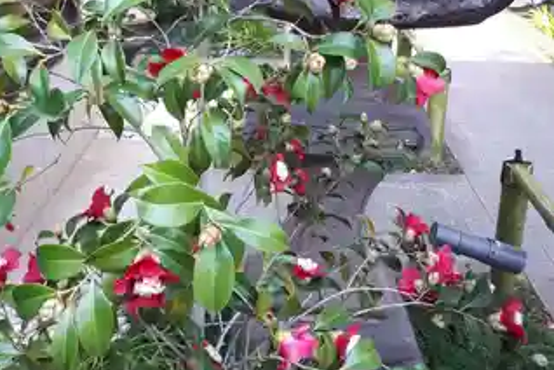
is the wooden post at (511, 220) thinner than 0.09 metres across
yes
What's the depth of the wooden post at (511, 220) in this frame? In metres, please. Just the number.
2.67
